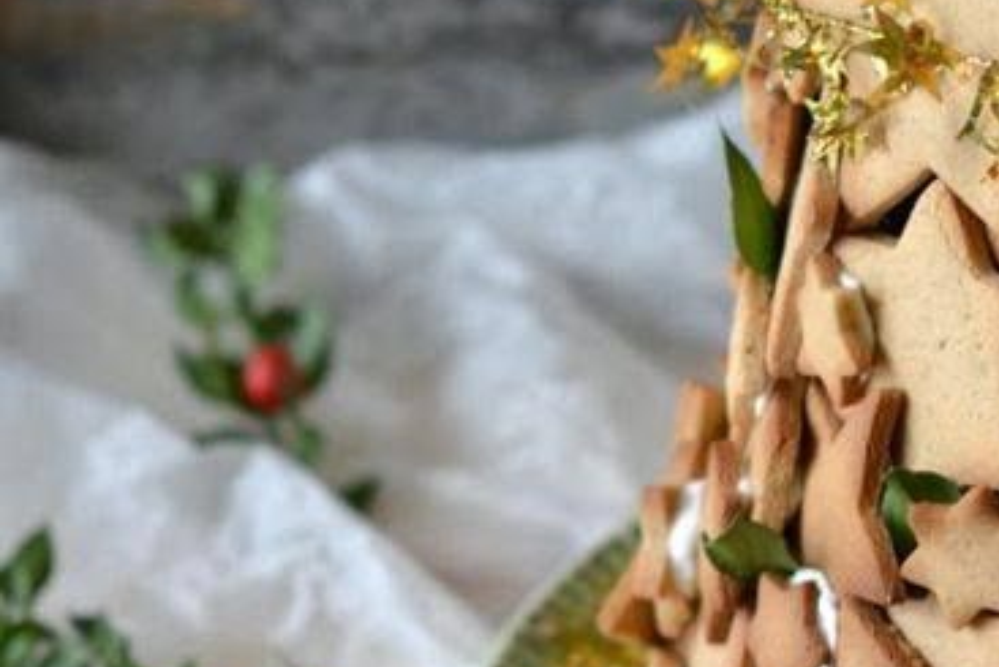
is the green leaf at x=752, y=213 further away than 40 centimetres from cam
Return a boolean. true
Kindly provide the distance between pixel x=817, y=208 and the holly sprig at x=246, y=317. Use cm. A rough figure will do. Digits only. 33
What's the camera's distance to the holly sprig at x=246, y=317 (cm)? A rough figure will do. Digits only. 96
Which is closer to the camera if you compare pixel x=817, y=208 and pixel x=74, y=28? pixel x=817, y=208
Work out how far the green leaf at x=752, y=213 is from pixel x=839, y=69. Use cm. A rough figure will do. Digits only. 4
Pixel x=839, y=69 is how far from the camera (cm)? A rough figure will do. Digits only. 64
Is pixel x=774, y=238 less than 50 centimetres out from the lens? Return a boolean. false
